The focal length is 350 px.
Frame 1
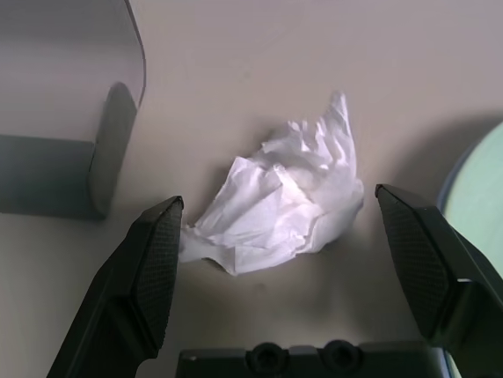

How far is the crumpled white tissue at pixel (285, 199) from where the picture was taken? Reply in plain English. From where the picture was taken, the crumpled white tissue at pixel (285, 199) is about 5.1 inches away.
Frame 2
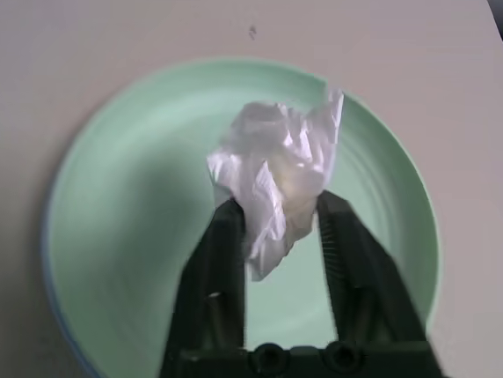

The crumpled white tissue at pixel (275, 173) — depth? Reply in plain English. The crumpled white tissue at pixel (275, 173) is at a depth of 4.5 inches.
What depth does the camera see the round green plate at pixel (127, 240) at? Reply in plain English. The z-distance from the camera to the round green plate at pixel (127, 240) is 6.9 inches.
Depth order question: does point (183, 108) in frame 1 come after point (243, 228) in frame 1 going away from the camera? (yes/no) yes
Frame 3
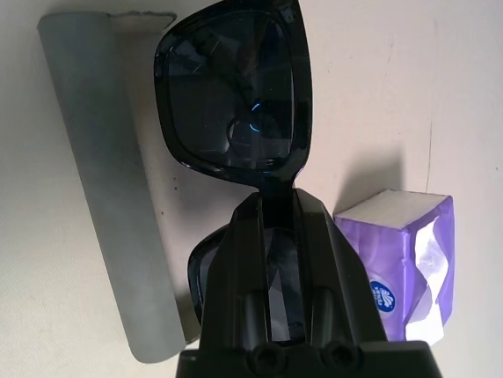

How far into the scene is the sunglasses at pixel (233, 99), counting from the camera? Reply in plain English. The range from the camera to the sunglasses at pixel (233, 99) is 4.7 inches.
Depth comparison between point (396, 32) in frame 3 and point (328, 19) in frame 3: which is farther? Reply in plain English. Depth comparison of point (396, 32) in frame 3 and point (328, 19) in frame 3: the farther is point (396, 32) in frame 3.
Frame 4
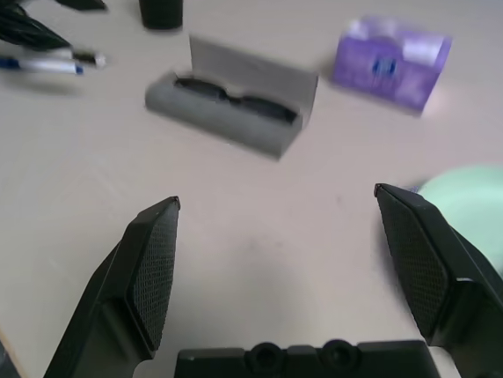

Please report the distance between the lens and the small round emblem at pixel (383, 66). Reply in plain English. The distance from the camera to the small round emblem at pixel (383, 66) comes out to 15.7 inches.
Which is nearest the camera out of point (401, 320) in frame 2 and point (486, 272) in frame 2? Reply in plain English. In the depth comparison of point (401, 320) in frame 2 and point (486, 272) in frame 2, the closer one is point (401, 320) in frame 2.
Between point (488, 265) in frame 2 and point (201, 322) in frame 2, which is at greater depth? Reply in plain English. Of point (488, 265) in frame 2 and point (201, 322) in frame 2, the more distant from the viewpoint is point (488, 265) in frame 2.
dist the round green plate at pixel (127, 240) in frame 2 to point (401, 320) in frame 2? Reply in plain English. The 3D distance between the round green plate at pixel (127, 240) in frame 2 and point (401, 320) in frame 2 comes to 5.5 inches.
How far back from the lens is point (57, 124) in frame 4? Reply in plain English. By my estimate, point (57, 124) in frame 4 is 13.7 inches from the camera.
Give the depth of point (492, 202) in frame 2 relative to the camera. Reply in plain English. Point (492, 202) in frame 2 appears at a camera distance of 10.8 inches.
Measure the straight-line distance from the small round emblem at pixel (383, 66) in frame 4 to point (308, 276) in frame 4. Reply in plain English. A straight line from the small round emblem at pixel (383, 66) in frame 4 to point (308, 276) in frame 4 would be 11.0 inches long.
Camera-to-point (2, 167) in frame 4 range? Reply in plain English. Relative to the camera, point (2, 167) in frame 4 sits at a depth of 11.8 inches.
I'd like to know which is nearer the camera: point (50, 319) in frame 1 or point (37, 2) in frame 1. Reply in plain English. The nearer to the camera, of point (50, 319) in frame 1 and point (37, 2) in frame 1, is point (50, 319) in frame 1.
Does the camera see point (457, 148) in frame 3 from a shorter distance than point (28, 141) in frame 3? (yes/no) no
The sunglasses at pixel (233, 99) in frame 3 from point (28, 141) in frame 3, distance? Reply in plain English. The vector from the sunglasses at pixel (233, 99) in frame 3 to point (28, 141) in frame 3 has a length of 3.6 inches.
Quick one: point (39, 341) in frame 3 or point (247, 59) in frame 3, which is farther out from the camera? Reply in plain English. Between point (247, 59) in frame 3 and point (39, 341) in frame 3, the more distant from the lens is point (39, 341) in frame 3.
